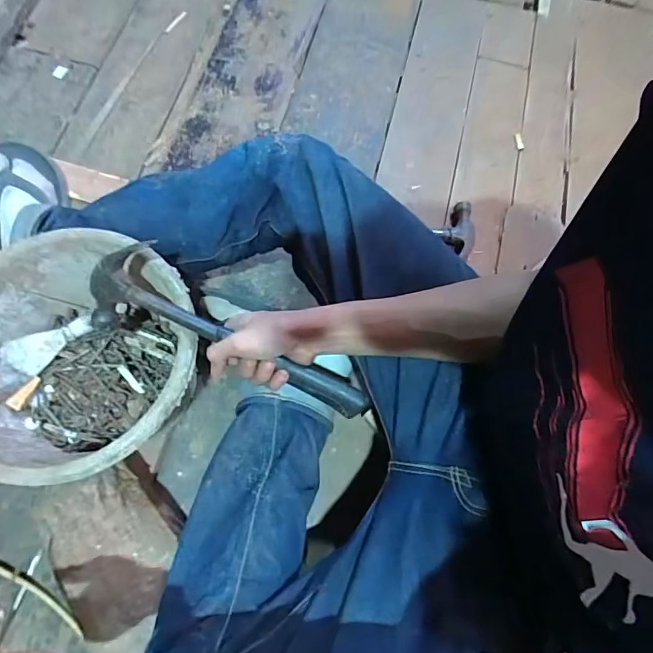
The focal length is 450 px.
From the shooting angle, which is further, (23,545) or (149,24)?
(149,24)

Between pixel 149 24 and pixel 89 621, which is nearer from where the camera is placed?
pixel 89 621

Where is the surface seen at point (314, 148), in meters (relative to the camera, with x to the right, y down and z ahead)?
(-0.014, -0.207, 0.520)

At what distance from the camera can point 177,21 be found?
0.881 metres

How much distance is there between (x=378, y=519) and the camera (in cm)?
48.1

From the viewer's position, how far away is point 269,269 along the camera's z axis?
2.432ft

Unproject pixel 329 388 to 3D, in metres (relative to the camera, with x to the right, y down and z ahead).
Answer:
(0.003, 0.066, 0.477)

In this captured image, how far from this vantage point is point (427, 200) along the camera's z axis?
2.620 feet

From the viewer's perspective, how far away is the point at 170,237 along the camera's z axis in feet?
1.848

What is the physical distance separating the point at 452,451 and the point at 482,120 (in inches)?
25.52

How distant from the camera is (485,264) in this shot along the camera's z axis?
765 millimetres

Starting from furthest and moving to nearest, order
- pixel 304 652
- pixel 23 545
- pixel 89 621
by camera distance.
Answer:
pixel 23 545 → pixel 89 621 → pixel 304 652

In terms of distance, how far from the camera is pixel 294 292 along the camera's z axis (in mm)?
730

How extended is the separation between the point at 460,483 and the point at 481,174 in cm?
58.2

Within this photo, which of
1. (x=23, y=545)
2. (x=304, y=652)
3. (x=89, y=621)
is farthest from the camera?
(x=23, y=545)

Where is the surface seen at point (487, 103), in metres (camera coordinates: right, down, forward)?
(0.304, -0.421, 0.846)

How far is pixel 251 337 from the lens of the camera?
44.6cm

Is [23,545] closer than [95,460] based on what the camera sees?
No

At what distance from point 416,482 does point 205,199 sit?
41.4cm

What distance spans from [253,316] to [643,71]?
0.971 m

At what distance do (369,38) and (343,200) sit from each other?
22.92 inches

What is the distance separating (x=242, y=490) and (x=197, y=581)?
0.100 m

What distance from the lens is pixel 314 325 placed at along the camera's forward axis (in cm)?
45.2
